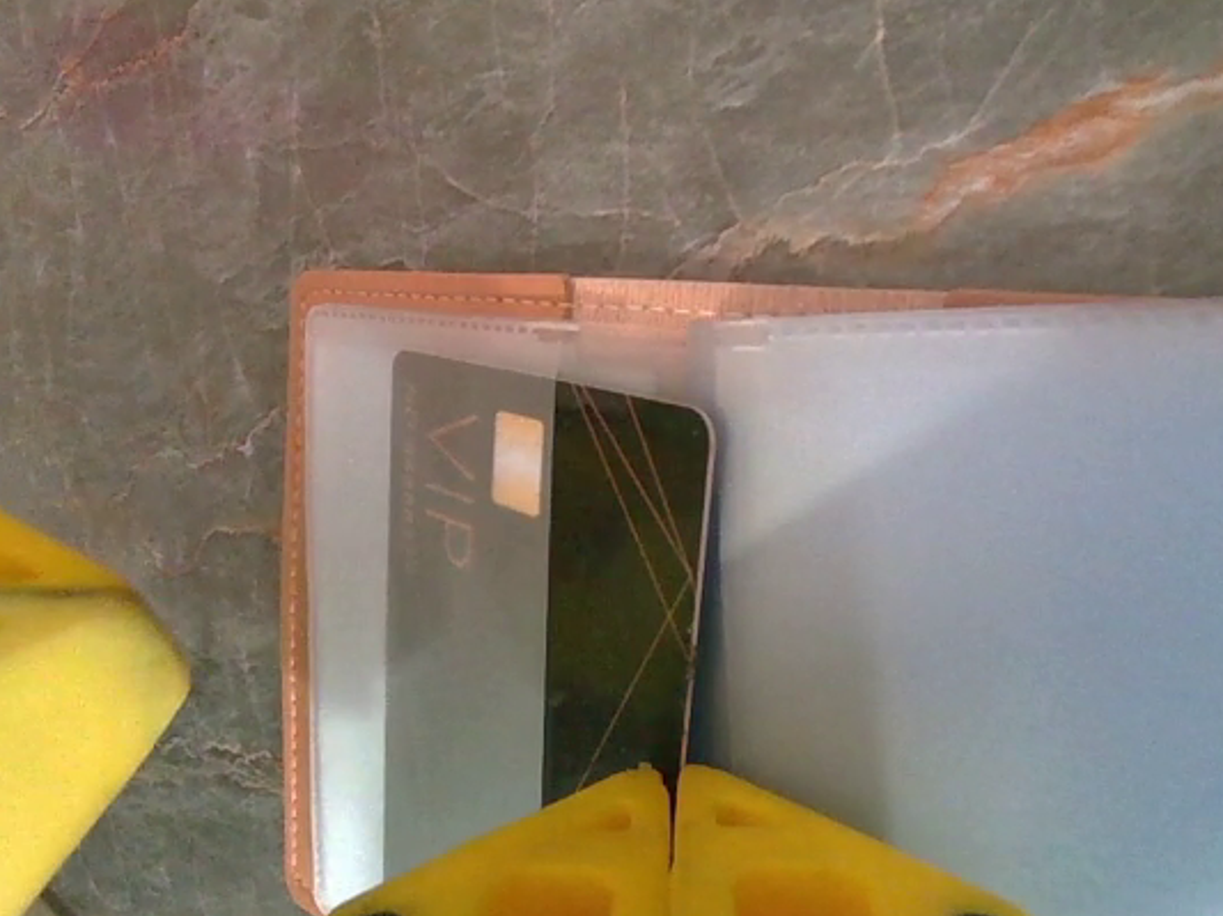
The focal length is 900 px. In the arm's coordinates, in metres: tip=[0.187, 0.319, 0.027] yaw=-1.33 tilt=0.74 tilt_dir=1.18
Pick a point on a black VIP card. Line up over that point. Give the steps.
Black VIP card: at (622, 602)
Where the gripper would land: (730, 788)
Gap right in the picture ≈ -0.011 m
Gap up in the picture ≈ 0.020 m
Picture right, in the arm's axes = (cos(yaw), sin(yaw)) = (cos(-1.33), sin(-1.33)) = (0.238, -0.971)
Picture up, in the arm's axes = (-sin(yaw), cos(yaw)) = (0.971, 0.238)
Move = gap right × picture right + gap up × picture up = -0.011 × (0.238, -0.971) + 0.020 × (0.971, 0.238) = (0.017, 0.015) m
Goal = tip + move = (0.187, 0.319) + (0.017, 0.015) = (0.204, 0.334) m
Length of the move = √(0.017² + 0.015²) = 0.023 m
Lined up before moving (within 0.02 m)? 0.023 ≥ 0.02, so no
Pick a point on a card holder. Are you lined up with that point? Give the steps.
Card holder: at (1035, 671)
Where the gripper would land: (730, 788)
Gap right in the picture ≈ 0.033 m
Gap up in the picture ≈ 0.018 m
Picture right, in the arm's axes = (cos(yaw), sin(yaw)) = (cos(-1.33), sin(-1.33)) = (0.238, -0.971)
Picture up, in the arm's axes = (-sin(yaw), cos(yaw)) = (0.971, 0.238)
Move = gap right × picture right + gap up × picture up = 0.033 × (0.238, -0.971) + 0.018 × (0.971, 0.238) = (0.025, -0.028) m
Goal = tip + move = (0.187, 0.319) + (0.025, -0.028) = (0.212, 0.291) m
Length of the move = √(0.025² + (-0.028)²) = 0.038 m
Lined up (within 0.02 m)? 0.038 ≥ 0.02, so no
